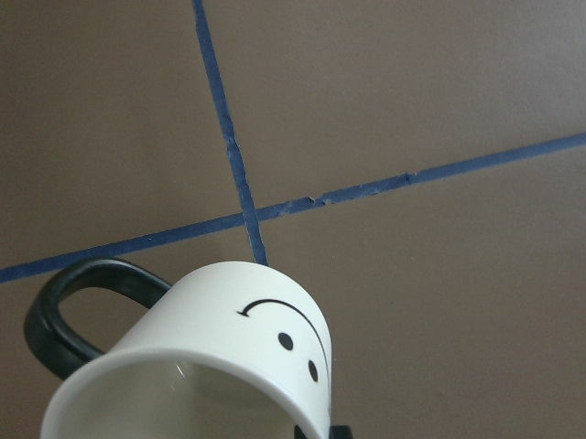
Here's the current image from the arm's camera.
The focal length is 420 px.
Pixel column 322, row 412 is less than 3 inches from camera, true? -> No.
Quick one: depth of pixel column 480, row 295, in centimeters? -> 33.3 centimeters.
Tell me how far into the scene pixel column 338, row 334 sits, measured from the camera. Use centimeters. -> 31.9 centimeters.
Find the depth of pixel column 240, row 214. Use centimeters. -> 32.2 centimeters.
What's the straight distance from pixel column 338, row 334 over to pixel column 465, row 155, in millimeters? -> 176 millimeters.
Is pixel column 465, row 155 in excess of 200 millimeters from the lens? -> Yes.
